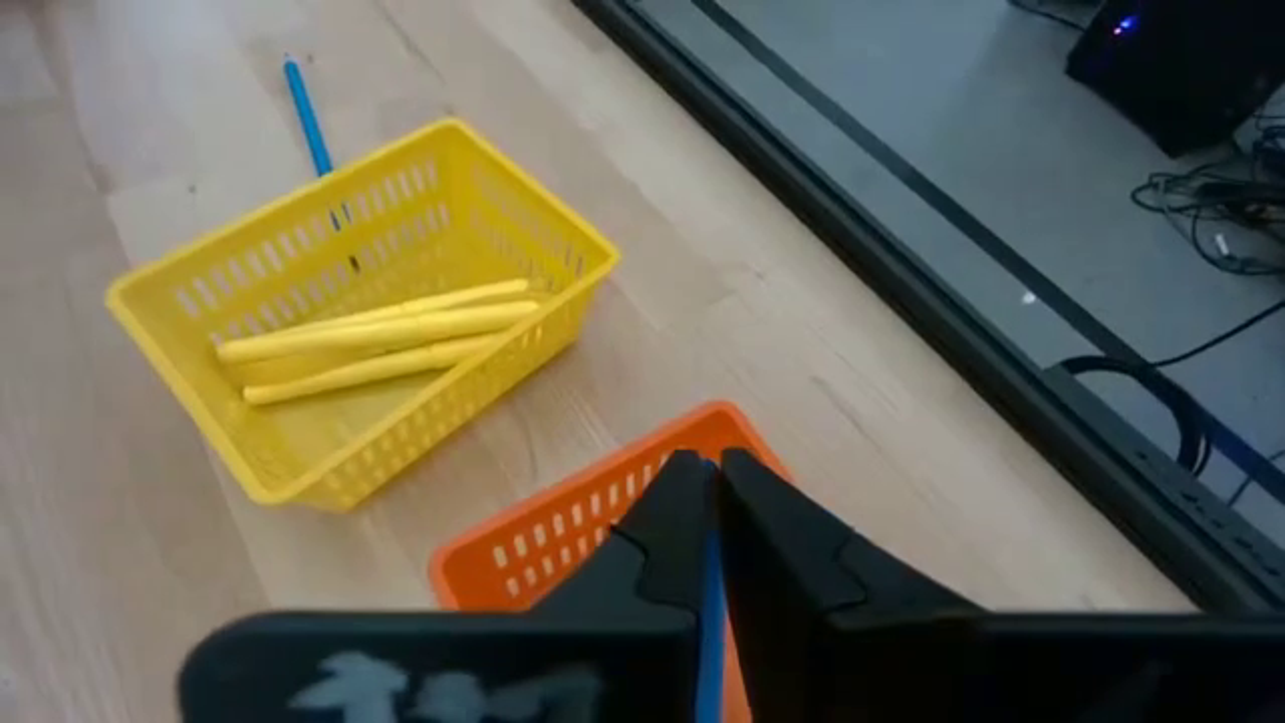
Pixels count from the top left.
Tell me the width of the yellow basket near column 426, row 221 in the real world.
Options: 33.0cm | 15.3cm | 7.1cm | 71.3cm
15.3cm
Quick check: how far is the blue pen near column 318, row 151 from the yellow basket near column 426, row 221?
Options: 4.7cm | 1.1cm | 9.5cm | 2.3cm
9.5cm
camera to the blue pen near column 318, row 151 distance pls
Options: 11.2cm | 34.5cm | 19.6cm | 6.4cm
34.5cm
